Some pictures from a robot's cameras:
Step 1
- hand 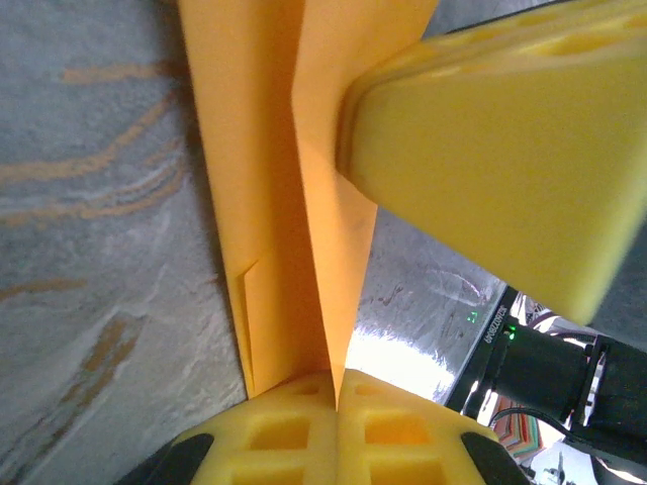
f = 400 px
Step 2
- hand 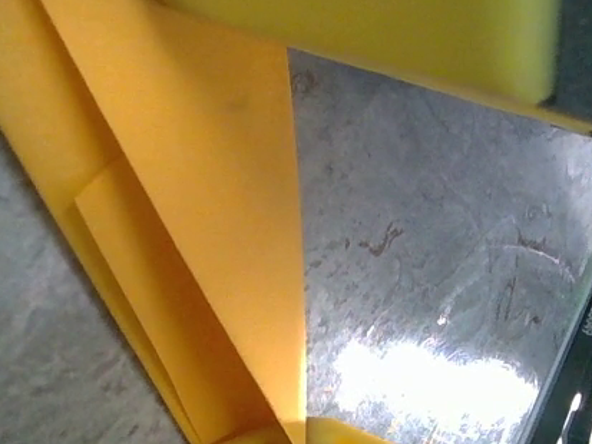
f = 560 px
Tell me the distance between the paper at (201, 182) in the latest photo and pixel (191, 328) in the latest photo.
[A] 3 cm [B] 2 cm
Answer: [B] 2 cm
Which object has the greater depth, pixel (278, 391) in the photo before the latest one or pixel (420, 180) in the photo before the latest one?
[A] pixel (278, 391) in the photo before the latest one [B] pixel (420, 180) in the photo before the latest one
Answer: [A] pixel (278, 391) in the photo before the latest one
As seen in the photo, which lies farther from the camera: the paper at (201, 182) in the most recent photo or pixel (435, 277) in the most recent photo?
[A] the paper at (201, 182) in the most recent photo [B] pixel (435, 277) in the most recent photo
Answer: [B] pixel (435, 277) in the most recent photo
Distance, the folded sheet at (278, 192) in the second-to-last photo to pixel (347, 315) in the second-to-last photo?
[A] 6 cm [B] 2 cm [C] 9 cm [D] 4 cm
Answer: [D] 4 cm
